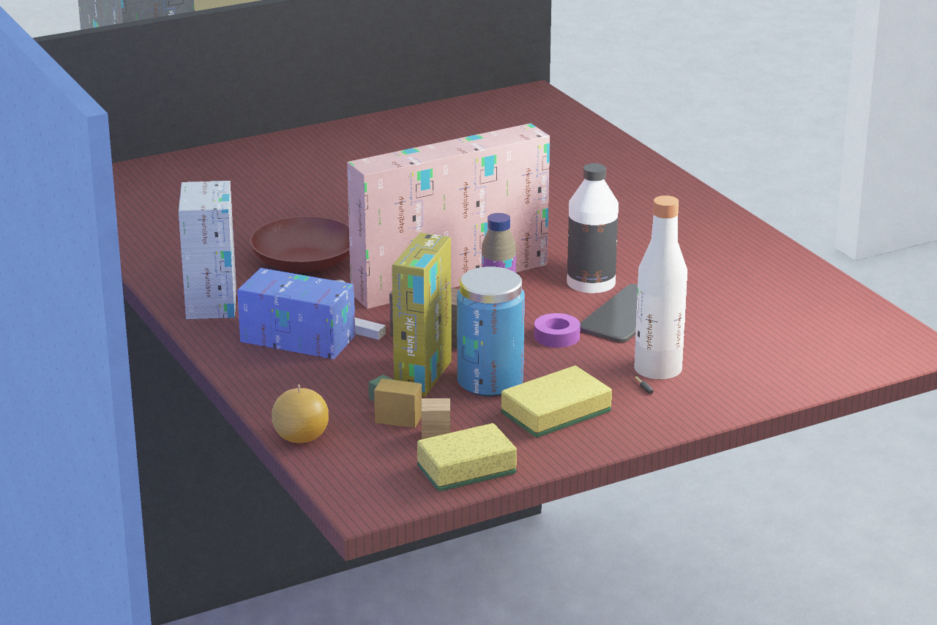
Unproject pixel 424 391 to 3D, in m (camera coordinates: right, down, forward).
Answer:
(-0.053, 0.098, 2.546)

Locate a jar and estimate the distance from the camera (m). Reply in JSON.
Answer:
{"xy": [490, 331], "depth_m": 2.503}

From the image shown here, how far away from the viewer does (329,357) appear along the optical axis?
8.650 feet

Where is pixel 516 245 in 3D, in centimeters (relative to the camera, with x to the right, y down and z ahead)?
(6.6, -9.2, 283.8)

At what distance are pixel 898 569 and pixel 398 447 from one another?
160.0cm

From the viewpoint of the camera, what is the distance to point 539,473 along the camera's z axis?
239.3 cm

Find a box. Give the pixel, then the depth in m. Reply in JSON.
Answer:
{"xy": [422, 310], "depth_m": 2.495}

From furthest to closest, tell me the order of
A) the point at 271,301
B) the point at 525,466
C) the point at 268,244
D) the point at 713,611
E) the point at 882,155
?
the point at 882,155, the point at 713,611, the point at 268,244, the point at 271,301, the point at 525,466

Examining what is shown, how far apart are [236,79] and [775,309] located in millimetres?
976

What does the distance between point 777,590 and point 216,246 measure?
4.787 ft

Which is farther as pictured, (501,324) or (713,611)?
(713,611)

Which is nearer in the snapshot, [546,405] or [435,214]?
[546,405]

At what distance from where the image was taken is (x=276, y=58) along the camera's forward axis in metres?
3.26

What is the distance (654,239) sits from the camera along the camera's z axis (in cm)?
252.5

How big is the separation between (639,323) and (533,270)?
1.061 feet

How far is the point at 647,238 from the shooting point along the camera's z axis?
2.96 metres

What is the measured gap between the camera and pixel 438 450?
2371 mm

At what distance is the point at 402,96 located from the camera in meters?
3.40

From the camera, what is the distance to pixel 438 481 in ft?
7.71
